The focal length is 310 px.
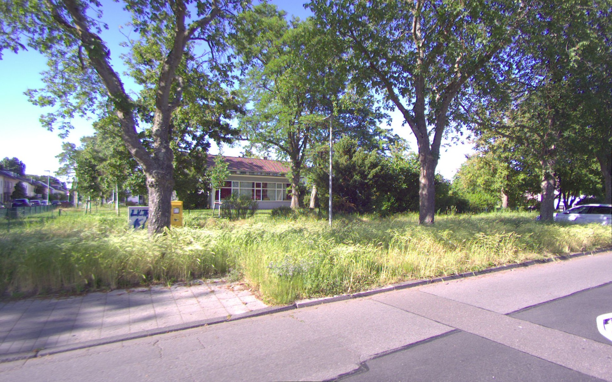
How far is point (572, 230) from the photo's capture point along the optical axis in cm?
1038

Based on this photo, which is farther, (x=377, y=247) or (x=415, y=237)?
(x=415, y=237)

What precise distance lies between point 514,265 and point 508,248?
0.84 meters

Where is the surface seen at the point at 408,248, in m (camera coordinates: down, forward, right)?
(1.29, 7.64, 2.44)

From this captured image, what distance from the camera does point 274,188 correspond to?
139 ft

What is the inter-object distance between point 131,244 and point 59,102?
18.6 feet

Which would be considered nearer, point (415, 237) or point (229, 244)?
point (229, 244)

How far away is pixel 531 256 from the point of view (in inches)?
326

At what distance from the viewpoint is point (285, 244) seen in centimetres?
646

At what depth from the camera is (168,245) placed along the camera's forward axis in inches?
250

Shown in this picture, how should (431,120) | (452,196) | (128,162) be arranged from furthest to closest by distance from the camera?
1. (452,196)
2. (128,162)
3. (431,120)

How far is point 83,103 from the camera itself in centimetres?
853

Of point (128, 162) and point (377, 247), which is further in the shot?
point (128, 162)

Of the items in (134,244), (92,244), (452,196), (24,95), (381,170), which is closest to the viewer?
(134,244)

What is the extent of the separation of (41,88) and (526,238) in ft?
43.9

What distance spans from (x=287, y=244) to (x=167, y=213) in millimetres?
2674

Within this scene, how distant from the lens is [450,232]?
27.3ft

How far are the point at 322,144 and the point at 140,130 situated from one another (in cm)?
1827

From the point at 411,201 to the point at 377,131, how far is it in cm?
1448

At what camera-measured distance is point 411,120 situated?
417 inches

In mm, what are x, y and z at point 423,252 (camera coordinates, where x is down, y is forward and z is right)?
(1344, 7382, 2717)

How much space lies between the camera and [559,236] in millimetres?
9766

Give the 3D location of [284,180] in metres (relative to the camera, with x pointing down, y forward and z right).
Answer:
(-1.74, 43.71, -3.33)
